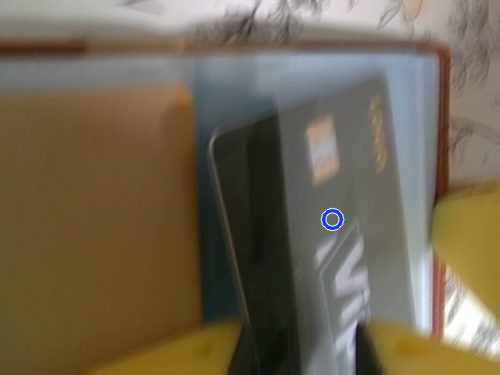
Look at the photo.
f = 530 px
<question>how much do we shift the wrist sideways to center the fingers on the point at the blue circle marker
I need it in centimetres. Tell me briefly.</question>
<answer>Approximately 0.5 cm right.</answer>
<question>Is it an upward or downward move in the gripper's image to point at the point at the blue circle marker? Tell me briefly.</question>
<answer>Up, in its own frame.</answer>
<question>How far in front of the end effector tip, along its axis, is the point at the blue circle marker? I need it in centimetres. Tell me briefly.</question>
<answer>1.8 cm from the fingertips.</answer>
